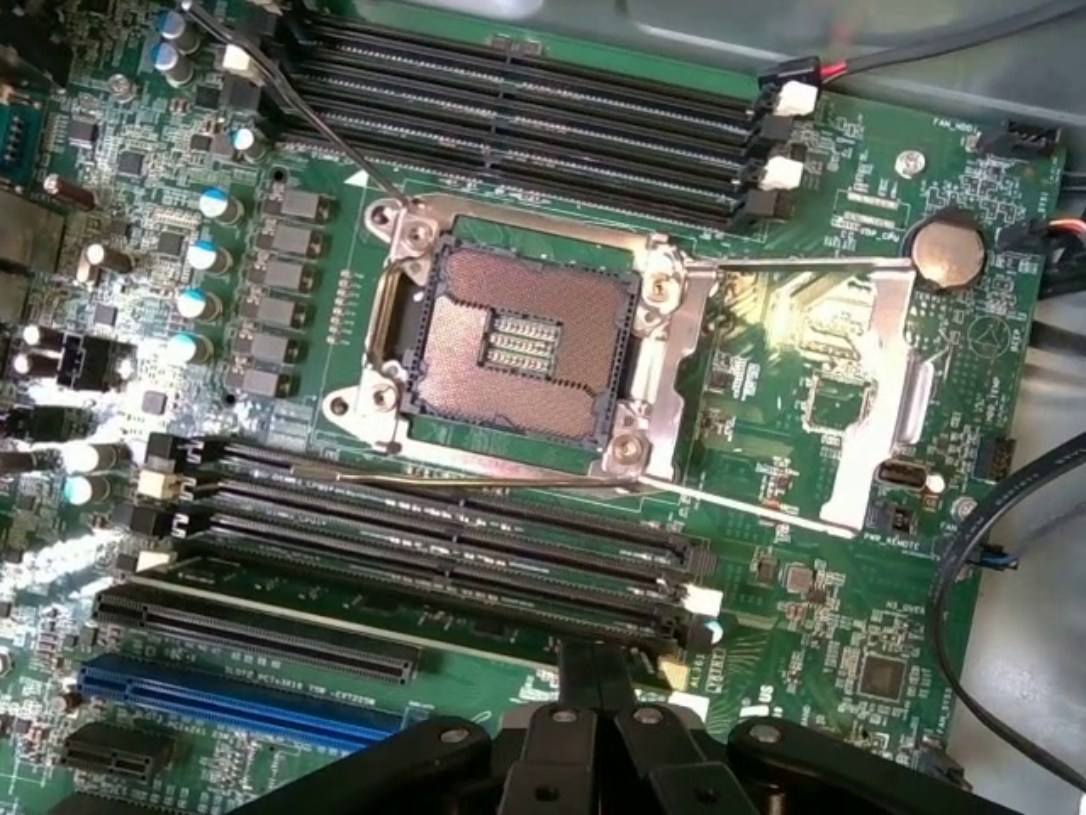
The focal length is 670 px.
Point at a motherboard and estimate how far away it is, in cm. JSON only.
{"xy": [688, 318], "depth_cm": 18.1}
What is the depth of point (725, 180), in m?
0.191
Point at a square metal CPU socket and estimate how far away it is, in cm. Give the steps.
Pixel: (521, 343)
Edge pixels: (421, 322), (622, 363)
Apparent size = sqrt((622 - 421)**2 + (363 - 322)**2) = 205 px
Actual size ~ 5.8 cm
Distance = focal length * actual size / apparent size = 670 * 5.8 / 205 = 19.0 cm
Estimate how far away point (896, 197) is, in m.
0.193
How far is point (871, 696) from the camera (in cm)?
19.1
